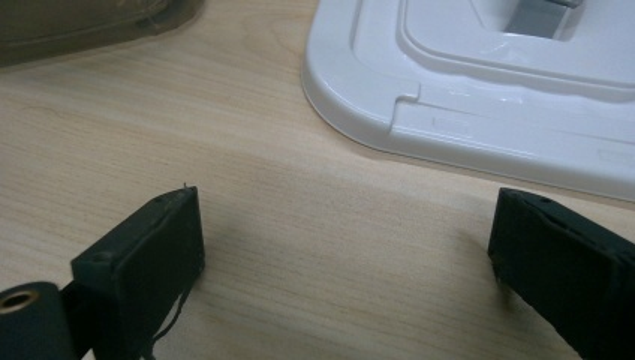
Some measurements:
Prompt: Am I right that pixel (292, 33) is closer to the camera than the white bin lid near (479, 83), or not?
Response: No

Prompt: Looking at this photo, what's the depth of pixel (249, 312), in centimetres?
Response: 9.1 centimetres

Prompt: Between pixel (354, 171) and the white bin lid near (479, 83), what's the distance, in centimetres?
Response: 6.0 centimetres

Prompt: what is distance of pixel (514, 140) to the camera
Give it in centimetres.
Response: 10.6 centimetres

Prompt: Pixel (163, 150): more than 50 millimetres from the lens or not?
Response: Yes

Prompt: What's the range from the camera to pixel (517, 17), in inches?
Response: 5.0 inches

